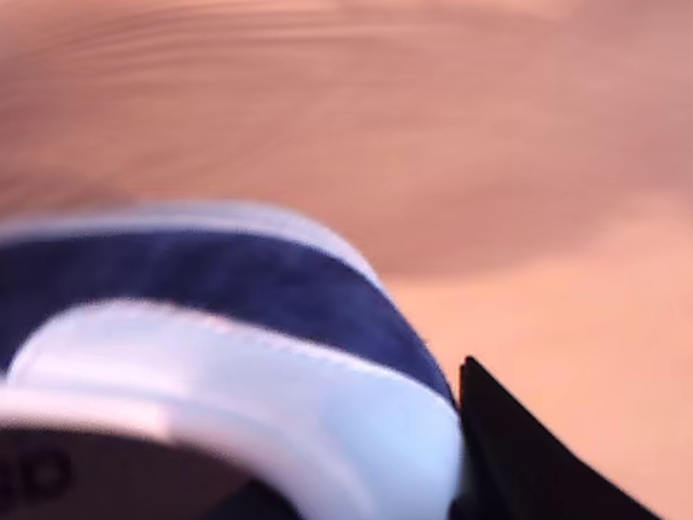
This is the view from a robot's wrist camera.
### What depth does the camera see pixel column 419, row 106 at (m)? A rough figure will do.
0.27 m

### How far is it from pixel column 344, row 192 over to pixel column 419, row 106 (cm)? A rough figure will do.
4 cm

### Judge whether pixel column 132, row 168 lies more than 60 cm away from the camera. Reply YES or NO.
NO

